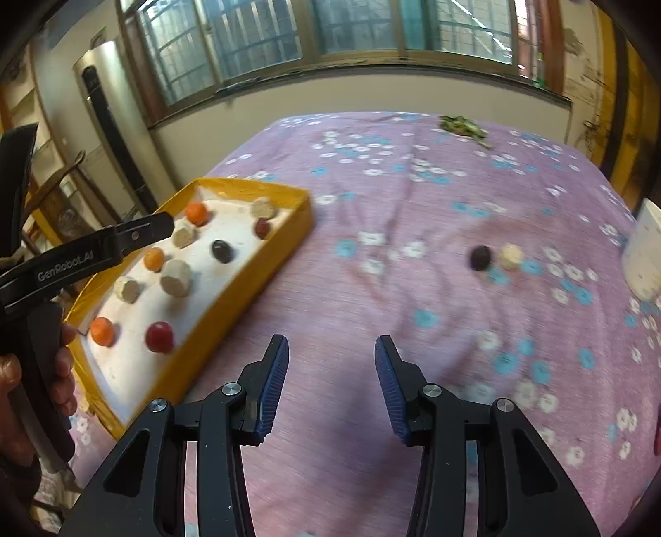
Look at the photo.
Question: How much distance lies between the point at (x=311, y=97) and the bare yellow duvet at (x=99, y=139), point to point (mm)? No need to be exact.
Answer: not in this picture

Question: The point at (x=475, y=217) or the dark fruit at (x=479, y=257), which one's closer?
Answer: dark fruit at (x=479, y=257)

